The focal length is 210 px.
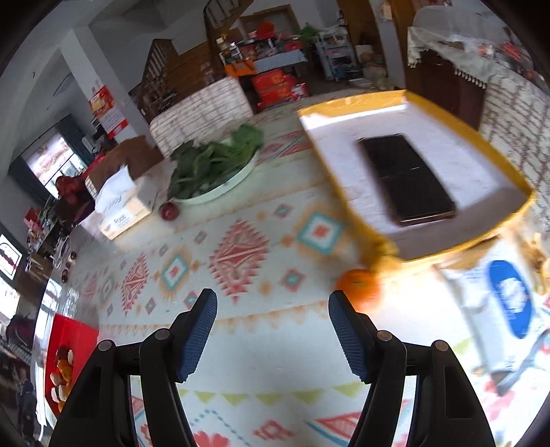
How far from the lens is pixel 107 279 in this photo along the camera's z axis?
309mm

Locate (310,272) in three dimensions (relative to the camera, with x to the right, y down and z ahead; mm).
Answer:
(35, 32, 187)

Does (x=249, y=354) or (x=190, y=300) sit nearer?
(x=249, y=354)

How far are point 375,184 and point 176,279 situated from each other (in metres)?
0.263

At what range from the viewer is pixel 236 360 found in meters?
0.159

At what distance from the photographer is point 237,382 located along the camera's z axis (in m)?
0.145

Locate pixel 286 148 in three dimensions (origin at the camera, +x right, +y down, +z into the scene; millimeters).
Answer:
(26, -152, 336)

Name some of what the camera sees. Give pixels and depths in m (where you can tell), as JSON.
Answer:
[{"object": "blurred orange", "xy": [357, 286], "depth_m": 0.133}, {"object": "yellow box", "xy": [463, 127]}]

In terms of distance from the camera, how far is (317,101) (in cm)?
44.2

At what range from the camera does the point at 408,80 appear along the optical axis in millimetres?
1583

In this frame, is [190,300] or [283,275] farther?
[190,300]

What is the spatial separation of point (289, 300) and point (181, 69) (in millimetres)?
4439

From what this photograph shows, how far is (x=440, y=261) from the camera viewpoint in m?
0.124

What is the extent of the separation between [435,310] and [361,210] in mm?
122

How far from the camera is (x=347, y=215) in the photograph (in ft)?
0.689

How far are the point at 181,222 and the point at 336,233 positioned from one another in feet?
0.770

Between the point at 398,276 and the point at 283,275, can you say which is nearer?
the point at 398,276

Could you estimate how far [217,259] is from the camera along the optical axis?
237mm
